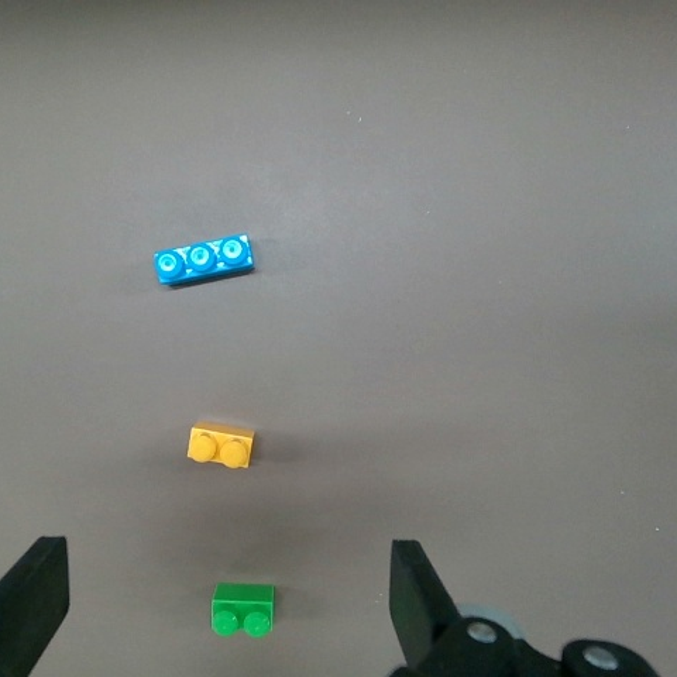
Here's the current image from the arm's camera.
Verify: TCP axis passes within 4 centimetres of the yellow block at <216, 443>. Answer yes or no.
No
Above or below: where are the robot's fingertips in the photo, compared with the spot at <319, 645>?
The robot's fingertips appear above the spot at <319, 645> in the photo.
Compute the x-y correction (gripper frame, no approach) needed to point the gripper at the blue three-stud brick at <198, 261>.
Aligning the claw with the blue three-stud brick at <198, 261> in gripper coordinates takes 57 millimetres to the left and 110 millimetres up.
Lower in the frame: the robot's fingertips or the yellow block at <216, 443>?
The robot's fingertips are lower in the frame.
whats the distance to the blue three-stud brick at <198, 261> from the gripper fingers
Measured from the fingertips, the blue three-stud brick at <198, 261> is 401 millimetres away.
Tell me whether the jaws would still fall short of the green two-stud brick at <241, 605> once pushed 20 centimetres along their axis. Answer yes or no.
Yes
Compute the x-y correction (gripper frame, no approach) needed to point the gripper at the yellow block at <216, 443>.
Aligning the claw with the yellow block at <216, 443> in gripper coordinates takes 40 millimetres to the left and 70 millimetres down.
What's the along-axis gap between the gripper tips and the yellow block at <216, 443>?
The approach depth from the fingertips to the yellow block at <216, 443> is about 377 millimetres.
